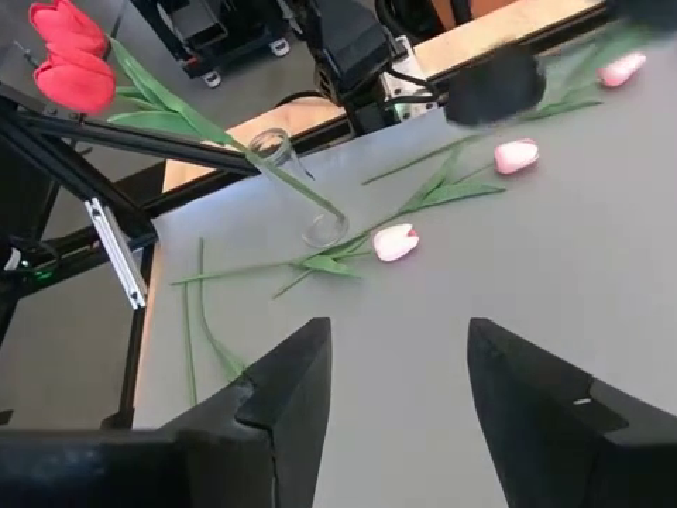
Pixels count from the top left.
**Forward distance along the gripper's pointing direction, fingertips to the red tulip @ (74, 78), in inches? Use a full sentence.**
Moving straight along its axis, the tool tip reaches the level of the red tulip @ (74, 78) after 8.9 inches.

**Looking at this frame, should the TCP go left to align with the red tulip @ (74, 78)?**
Yes.

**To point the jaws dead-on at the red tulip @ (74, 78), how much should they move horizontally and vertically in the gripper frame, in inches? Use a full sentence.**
In the gripper's frame, pointing the fingers straight at the red tulip @ (74, 78) calls for a shift of 7.9 inches left and 2.4 inches up.

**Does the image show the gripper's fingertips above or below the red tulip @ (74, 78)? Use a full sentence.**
The gripper's fingertips appear below the red tulip @ (74, 78) in the image.

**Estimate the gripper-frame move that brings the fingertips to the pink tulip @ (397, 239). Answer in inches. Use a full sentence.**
In the end effector's frame, the offset from the fingertips to the pink tulip @ (397, 239) is 1.1 inches right, 3.7 inches down and 14.0 inches forward.

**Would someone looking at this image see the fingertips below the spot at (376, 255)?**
Yes.

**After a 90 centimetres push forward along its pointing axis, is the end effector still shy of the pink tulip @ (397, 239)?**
No.

